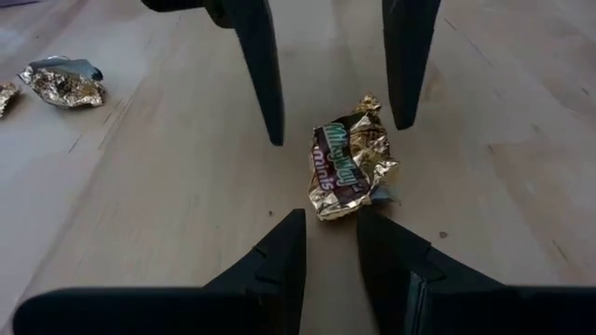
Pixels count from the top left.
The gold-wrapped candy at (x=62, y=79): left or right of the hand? left
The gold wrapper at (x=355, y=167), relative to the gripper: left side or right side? right
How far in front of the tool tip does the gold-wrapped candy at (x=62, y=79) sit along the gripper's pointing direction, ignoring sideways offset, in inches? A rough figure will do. 4 in
